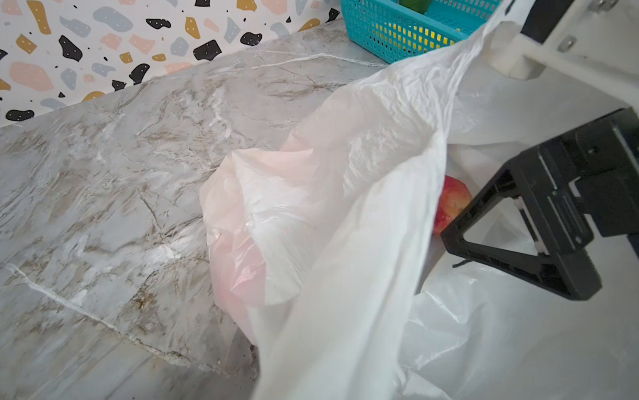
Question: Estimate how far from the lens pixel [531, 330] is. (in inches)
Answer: 11 in.

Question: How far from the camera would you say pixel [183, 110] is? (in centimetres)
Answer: The camera is 50 cm from pixel [183, 110].

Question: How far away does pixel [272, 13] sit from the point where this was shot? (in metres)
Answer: 0.63 m or so.

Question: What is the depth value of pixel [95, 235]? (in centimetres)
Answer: I'd estimate 36 cm.

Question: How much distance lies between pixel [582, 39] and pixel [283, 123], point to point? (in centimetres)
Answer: That's roughly 36 cm.

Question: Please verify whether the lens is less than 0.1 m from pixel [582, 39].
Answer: Nope.

